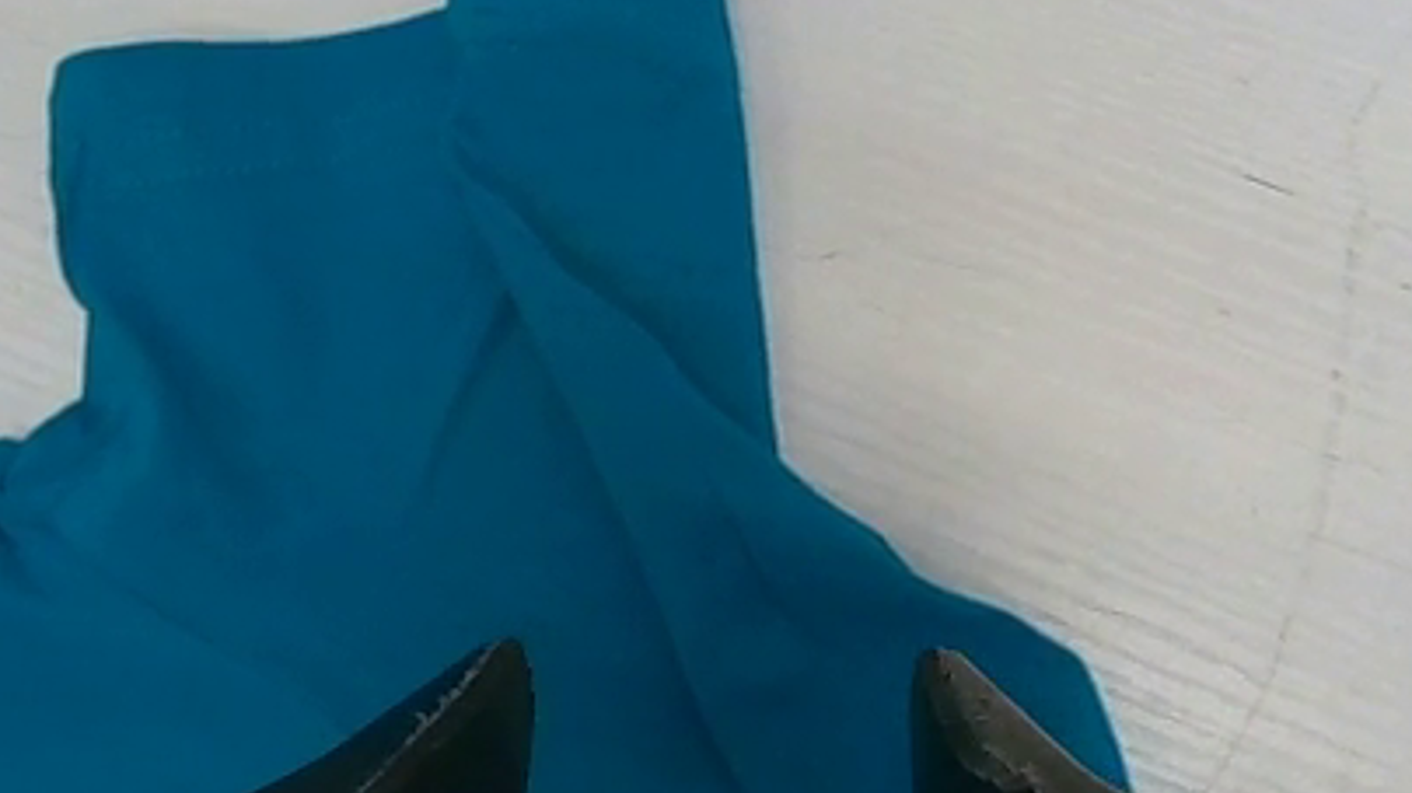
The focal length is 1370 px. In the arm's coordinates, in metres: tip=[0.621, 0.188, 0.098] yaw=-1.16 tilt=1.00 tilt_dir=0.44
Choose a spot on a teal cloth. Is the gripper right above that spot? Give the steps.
Teal cloth: at (428, 389)
Spot straight below the gripper: (755, 684)
Error right in the picture: about -0.054 m
Error up in the picture: about 0.047 m
Picture right, in the arm's axes = (cos(yaw), sin(yaw)) = (cos(-1.16), sin(-1.16)) = (0.399, -0.917)
Picture up, in the arm's axes = (-sin(yaw), cos(yaw)) = (0.917, 0.399)
Move = error right * picture right + error up * picture up = -0.054 * (0.399, -0.917) + 0.047 * (0.917, 0.399) = (0.022, 0.068) m
New position = tip + move = (0.621, 0.188) + (0.022, 0.068) = (0.643, 0.256) m
Length of the move = sqrt(0.022^2 + 0.068^2) = 0.071 m
Lined up (within 0.02 m)? 0.071 >= 0.02, so no
